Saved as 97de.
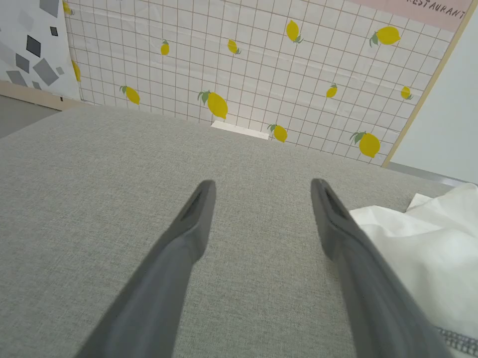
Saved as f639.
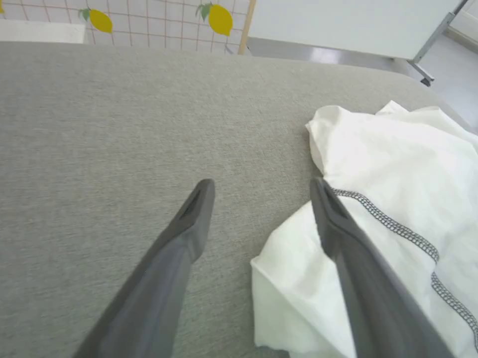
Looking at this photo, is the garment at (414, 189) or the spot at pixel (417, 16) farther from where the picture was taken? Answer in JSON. {"value": "spot at pixel (417, 16)"}
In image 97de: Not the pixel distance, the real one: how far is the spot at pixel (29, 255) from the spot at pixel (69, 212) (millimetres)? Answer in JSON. {"value_mm": 47}
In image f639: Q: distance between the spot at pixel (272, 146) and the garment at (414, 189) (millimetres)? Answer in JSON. {"value_mm": 124}
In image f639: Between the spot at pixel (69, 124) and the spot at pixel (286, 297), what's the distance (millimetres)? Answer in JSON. {"value_mm": 204}
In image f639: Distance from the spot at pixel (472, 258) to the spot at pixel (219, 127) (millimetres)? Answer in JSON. {"value_mm": 238}
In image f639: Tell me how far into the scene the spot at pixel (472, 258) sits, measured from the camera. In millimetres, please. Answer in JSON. {"value_mm": 176}
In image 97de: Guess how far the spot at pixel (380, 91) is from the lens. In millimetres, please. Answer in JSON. {"value_mm": 768}
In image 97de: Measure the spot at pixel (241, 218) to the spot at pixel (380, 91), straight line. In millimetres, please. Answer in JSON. {"value_mm": 772}
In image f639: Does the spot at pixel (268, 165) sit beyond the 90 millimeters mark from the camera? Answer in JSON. {"value": true}
